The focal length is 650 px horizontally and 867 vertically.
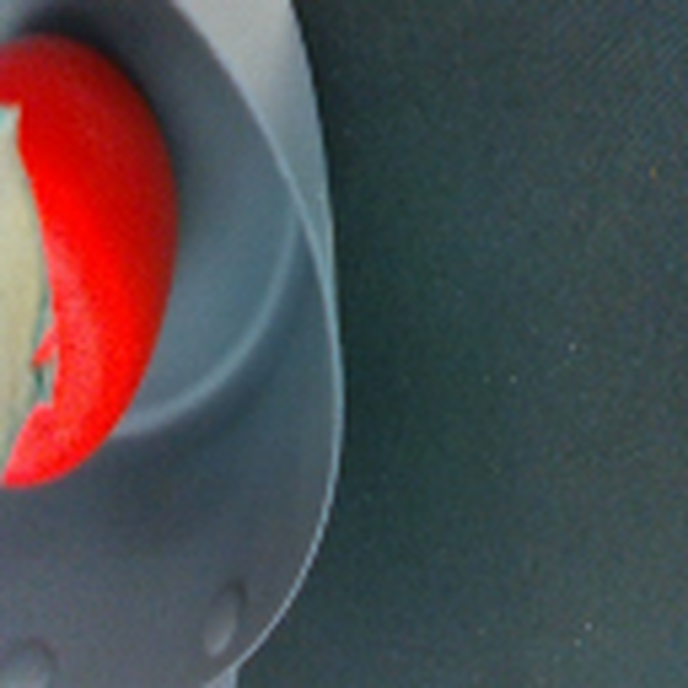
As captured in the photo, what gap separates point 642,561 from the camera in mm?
178

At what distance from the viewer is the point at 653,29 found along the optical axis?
0.126 m

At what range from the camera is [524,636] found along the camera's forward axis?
190mm

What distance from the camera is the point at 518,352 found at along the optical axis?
153 millimetres

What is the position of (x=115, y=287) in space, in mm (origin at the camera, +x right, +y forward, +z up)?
(-39, 112, 8)

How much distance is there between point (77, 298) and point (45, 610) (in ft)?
0.218

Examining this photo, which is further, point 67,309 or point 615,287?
point 615,287

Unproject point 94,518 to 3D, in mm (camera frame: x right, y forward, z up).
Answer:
(-59, 156, -30)

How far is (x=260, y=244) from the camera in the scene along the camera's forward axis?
0.147 m

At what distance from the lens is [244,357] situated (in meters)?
0.156

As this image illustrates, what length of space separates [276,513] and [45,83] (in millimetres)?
74

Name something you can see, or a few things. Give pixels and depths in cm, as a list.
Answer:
- tomato [110,244]: 11.1 cm

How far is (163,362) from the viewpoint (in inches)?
6.27

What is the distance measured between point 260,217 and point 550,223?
0.063 metres

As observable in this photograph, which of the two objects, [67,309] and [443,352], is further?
[443,352]

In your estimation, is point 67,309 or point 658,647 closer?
point 67,309

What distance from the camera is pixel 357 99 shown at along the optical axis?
0.132 meters

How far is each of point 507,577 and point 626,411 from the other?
48mm
